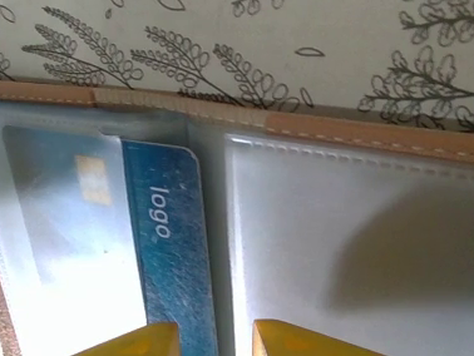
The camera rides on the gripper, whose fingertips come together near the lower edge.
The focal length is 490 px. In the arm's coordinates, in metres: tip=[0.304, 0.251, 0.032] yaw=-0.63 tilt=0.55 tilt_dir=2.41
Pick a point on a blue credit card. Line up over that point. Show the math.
Blue credit card: at (163, 182)
Where the gripper would land: (253, 298)
Error right in the picture ≈ -0.019 m
Error up in the picture ≈ 0.026 m
Picture right, in the arm's axes = (cos(yaw), sin(yaw)) = (cos(-0.63), sin(-0.63)) = (0.808, -0.589)
Picture up, in the arm's axes = (-sin(yaw), cos(yaw)) = (0.589, 0.808)
Move = error right * picture right + error up * picture up = -0.019 * (0.808, -0.589) + 0.026 * (0.589, 0.808) = (0.000, 0.032) m
Goal = tip + move = (0.304, 0.251) + (0.000, 0.032) = (0.304, 0.283) m
Length of the move = sqrt(0.000^2 + 0.032^2) = 0.032 m
Lined up before moving (within 0.02 m)? 0.032 >= 0.02, so no
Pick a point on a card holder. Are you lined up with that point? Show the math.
Card holder: at (416, 246)
Where the gripper would land: (253, 298)
Error right in the picture ≈ 0.030 m
Error up in the picture ≈ 0.022 m
Picture right, in the arm's axes = (cos(yaw), sin(yaw)) = (cos(-0.63), sin(-0.63)) = (0.808, -0.589)
Picture up, in the arm's axes = (-sin(yaw), cos(yaw)) = (0.589, 0.808)
Move = error right * picture right + error up * picture up = 0.030 * (0.808, -0.589) + 0.022 * (0.589, 0.808) = (0.037, 0.000) m
Goal = tip + move = (0.304, 0.251) + (0.037, 0.000) = (0.341, 0.251) m
Length of the move = sqrt(0.037^2 + 0.000^2) = 0.037 m
Lined up (within 0.02 m)? 0.037 >= 0.02, so no
